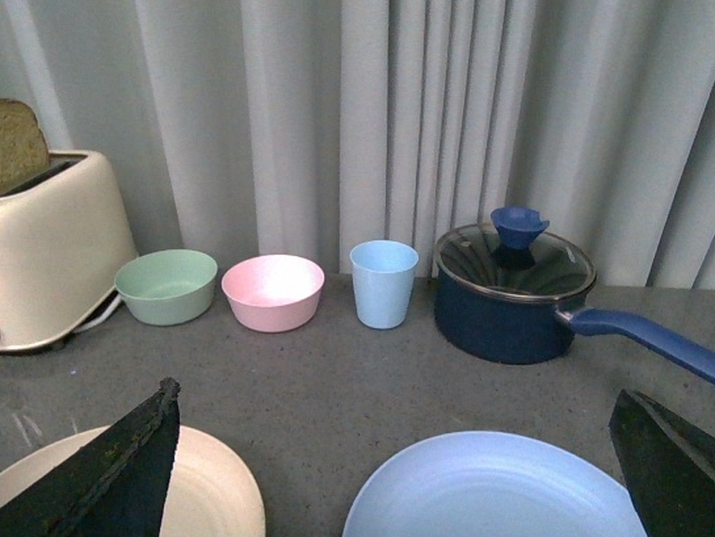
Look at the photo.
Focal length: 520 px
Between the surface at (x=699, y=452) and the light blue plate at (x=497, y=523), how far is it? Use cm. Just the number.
34.0
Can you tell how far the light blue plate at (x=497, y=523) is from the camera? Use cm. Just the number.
37.5
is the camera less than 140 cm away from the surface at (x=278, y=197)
yes
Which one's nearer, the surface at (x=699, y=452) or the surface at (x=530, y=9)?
surface at (x=699, y=452)
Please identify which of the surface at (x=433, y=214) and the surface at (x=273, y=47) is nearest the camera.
surface at (x=273, y=47)
